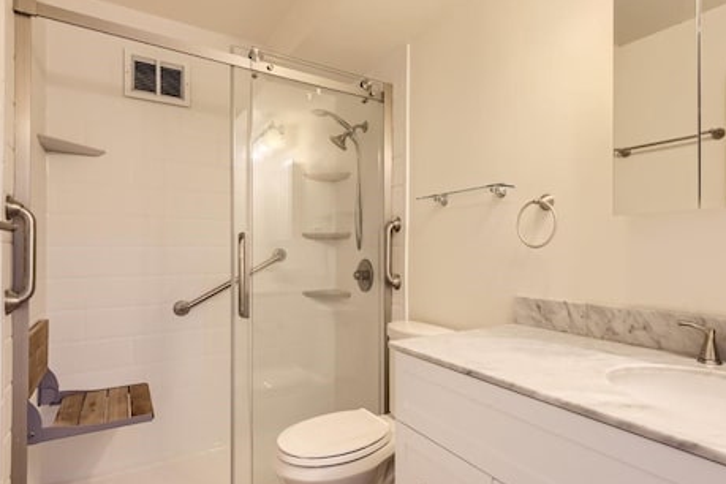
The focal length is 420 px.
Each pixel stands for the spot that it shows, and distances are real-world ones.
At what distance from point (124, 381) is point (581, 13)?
260 centimetres

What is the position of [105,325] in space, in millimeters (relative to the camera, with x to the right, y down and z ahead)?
(-1268, 423, 2275)

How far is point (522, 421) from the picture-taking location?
2.59ft

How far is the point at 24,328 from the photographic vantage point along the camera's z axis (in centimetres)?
154

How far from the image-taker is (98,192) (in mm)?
2280

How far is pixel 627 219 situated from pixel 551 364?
1.75 feet

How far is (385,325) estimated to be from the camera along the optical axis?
2.21m

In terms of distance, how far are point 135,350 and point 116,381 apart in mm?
168

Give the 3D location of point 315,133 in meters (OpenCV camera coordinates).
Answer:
(-0.21, -0.53, 2.11)

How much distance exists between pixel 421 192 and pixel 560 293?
0.90 meters

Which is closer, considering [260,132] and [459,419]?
[459,419]

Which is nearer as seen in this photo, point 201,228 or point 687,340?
point 687,340

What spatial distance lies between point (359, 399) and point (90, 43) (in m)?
2.22

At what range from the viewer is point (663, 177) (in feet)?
3.45

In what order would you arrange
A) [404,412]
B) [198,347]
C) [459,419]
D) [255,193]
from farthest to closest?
[198,347], [255,193], [404,412], [459,419]

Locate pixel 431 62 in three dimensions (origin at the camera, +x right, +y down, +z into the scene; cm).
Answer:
(34, -84, 197)

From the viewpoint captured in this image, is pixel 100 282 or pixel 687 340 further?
pixel 100 282

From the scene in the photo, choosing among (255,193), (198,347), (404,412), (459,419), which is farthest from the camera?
(198,347)

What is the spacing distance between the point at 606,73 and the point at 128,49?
2.28 meters

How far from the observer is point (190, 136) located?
2.49 metres

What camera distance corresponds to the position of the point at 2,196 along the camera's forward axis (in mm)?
1422

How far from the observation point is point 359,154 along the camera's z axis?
2.21 metres

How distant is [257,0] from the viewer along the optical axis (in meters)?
2.30
